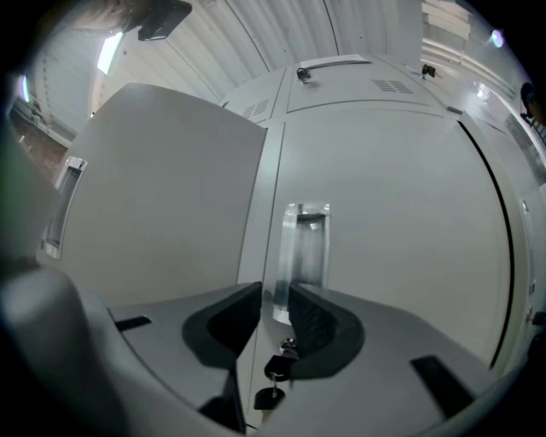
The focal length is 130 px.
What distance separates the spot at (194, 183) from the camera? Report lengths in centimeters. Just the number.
12.0

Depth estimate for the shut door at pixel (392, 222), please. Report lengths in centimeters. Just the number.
8.1

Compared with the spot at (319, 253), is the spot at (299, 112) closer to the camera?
No

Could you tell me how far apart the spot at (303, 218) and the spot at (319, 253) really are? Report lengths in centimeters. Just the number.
3.7

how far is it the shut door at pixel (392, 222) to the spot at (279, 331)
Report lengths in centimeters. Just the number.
12.8

